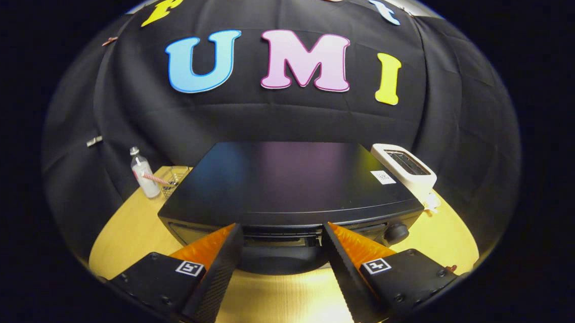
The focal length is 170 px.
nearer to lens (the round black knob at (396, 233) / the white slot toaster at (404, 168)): the round black knob
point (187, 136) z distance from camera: 62.5 cm
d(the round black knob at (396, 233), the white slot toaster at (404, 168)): 24.8 cm
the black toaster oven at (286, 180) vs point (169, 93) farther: point (169, 93)
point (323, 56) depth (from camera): 52.5 cm
